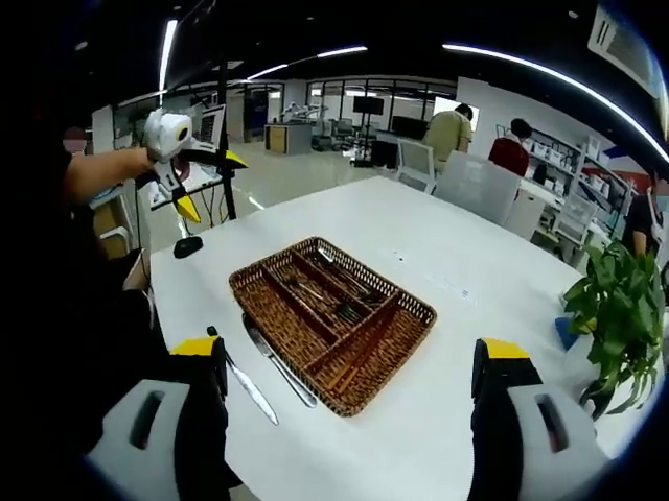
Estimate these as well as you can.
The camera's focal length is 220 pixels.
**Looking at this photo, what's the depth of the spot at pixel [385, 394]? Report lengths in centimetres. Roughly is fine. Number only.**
29

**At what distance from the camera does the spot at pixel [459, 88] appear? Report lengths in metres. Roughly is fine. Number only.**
3.69

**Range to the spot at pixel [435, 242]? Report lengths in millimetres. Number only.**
678

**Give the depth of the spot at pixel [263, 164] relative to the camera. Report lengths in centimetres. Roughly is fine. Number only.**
412

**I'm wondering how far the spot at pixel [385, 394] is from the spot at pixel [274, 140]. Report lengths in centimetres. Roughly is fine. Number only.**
556

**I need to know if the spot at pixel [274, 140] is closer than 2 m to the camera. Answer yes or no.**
No

